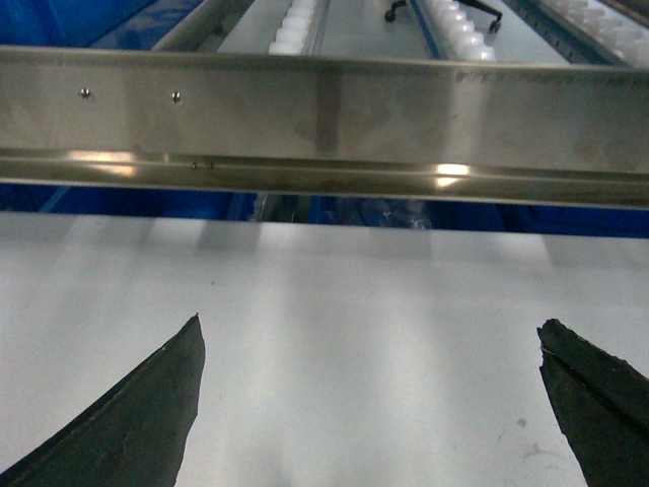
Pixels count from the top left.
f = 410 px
Prompt: Which has more distance from the camera: point x=577, y=318 or point x=380, y=430?
Response: point x=577, y=318

Prompt: Estimate the real-world distance between point x=150, y=271 and point x=577, y=318. Give it in centimetres.
Response: 35.7 cm

Prompt: Judging by depth only, is point x=619, y=458 nearer to the viewer than point x=471, y=449?
Response: yep

Prompt: Find out if point x=192, y=352 is farther than 5.3 cm from the camera
Response: yep

